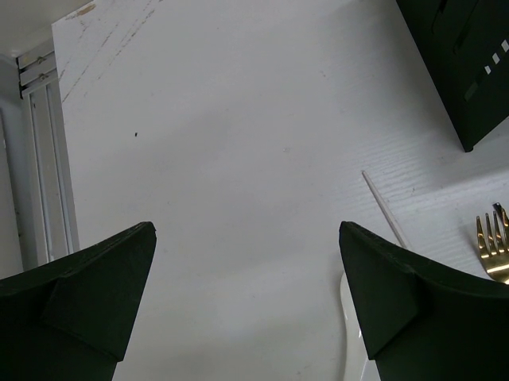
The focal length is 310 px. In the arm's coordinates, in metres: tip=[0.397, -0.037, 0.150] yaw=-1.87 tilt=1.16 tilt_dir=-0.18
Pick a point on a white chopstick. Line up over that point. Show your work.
White chopstick: at (384, 210)
Spot straight below the gripper: (293, 250)
Error right in the picture ≈ 0.079 m
Error up in the picture ≈ 0.030 m
Picture right, in the arm's axes = (cos(yaw), sin(yaw)) = (cos(-1.87), sin(-1.87)) = (-0.295, -0.956)
Picture up, in the arm's axes = (-sin(yaw), cos(yaw)) = (0.956, -0.295)
Move = error right × picture right + error up × picture up = 0.079 × (-0.295, -0.956) + 0.030 × (0.956, -0.295) = (0.005, -0.084) m
Target = tip + move = (0.397, -0.037) + (0.005, -0.084) = (0.402, -0.121) m
Length of the move = √(0.005² + (-0.084)²) = 0.084 m
Lined up before moving (within 0.02 m)? 0.084 ≥ 0.02, so no
